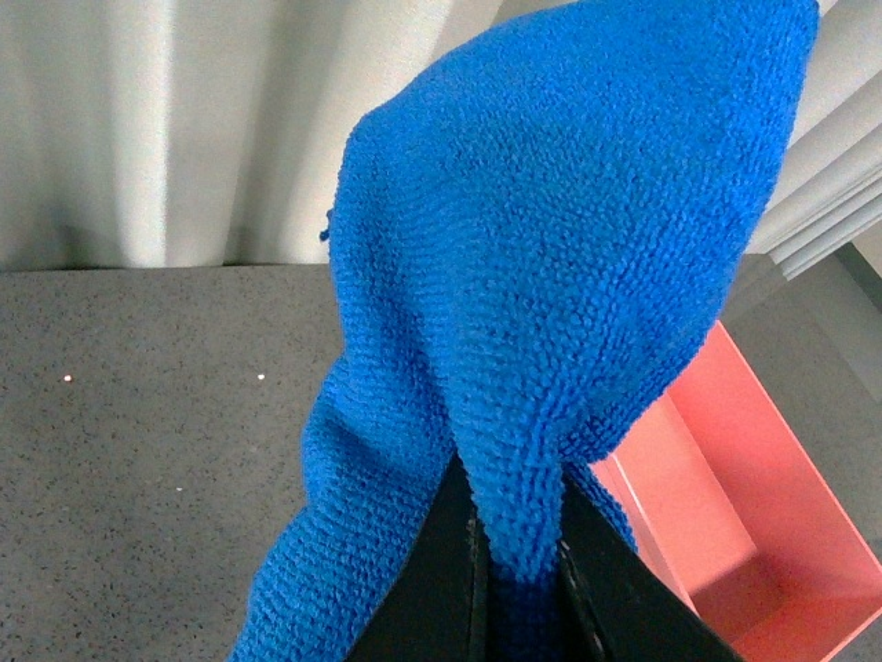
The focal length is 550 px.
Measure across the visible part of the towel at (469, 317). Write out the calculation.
True span ≈ 7.5 cm
Edges: (333, 282), (680, 372)
Span in pixels = √((680 - 333)² + (372 - 282)²) = 358 px
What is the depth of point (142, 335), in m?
0.452
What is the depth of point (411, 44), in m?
0.360
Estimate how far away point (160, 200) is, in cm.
41.4
